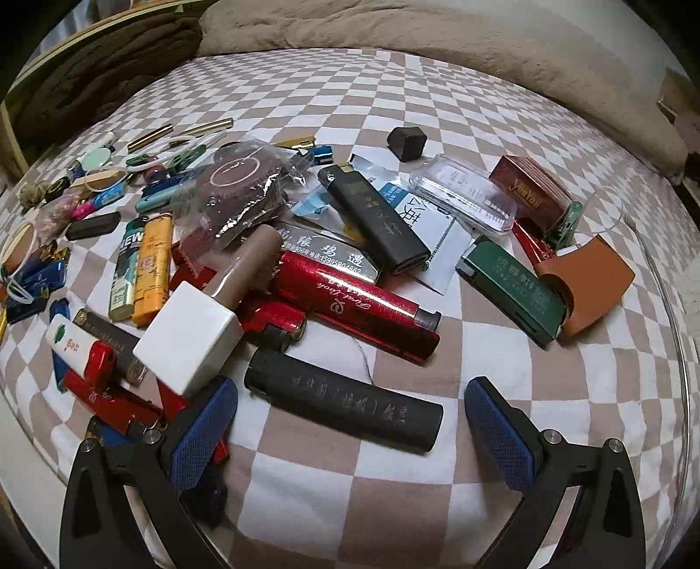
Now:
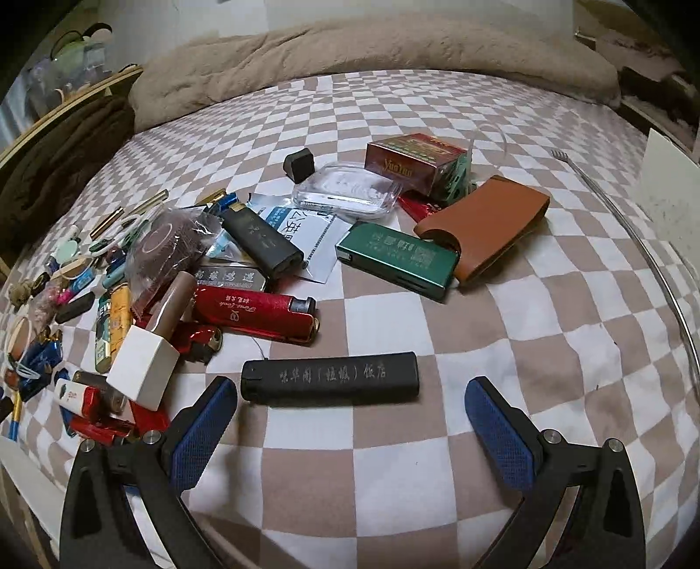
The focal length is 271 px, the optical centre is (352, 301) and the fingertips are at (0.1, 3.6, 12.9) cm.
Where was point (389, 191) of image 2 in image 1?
[509, 211]
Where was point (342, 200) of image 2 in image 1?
[463, 203]
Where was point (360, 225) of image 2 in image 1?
[486, 241]
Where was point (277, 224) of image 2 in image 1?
[393, 205]
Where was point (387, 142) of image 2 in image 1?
[517, 161]
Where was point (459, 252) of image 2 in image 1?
[570, 307]
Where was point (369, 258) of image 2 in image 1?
[494, 284]
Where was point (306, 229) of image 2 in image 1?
[426, 223]
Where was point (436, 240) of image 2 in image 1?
[551, 286]
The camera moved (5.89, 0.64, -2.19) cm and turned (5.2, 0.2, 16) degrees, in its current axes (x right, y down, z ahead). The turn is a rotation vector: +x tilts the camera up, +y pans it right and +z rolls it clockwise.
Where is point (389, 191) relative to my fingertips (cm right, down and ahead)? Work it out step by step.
Match in image 1: (509, 211)
Lens distortion: too large to triangulate
Depth by eye ~ 17.9 cm
Right of the camera ~ 2.6 cm
Down from the camera ~ -7.8 cm
Offset = (right, down, depth) - fingertips = (2.6, -7.8, 17.9) - (0.1, 3.6, 12.9) = (2.5, -11.4, 5.0) cm
Between the fingers? no
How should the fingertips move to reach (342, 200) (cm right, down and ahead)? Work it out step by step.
Match in image 1: (463, 203)
Lens distortion: too large to triangulate
Depth by eye ~ 17.6 cm
Right of the camera ~ -0.7 cm
Down from the camera ~ -6.9 cm
Offset = (right, down, depth) - fingertips = (-0.7, -6.9, 17.6) - (0.1, 3.6, 12.9) = (-0.8, -10.5, 4.7) cm
Between the fingers? no
